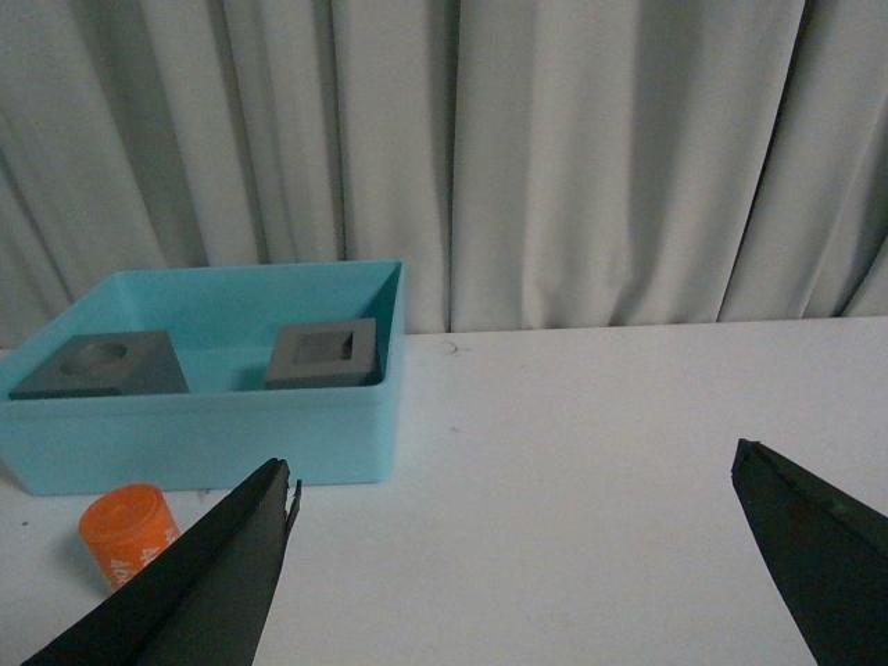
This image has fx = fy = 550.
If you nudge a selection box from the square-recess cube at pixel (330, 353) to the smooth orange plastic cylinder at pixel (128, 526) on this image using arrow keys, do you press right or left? Left.
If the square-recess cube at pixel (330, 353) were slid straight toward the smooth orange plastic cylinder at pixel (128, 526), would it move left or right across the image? Left.
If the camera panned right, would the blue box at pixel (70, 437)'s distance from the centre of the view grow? Yes.
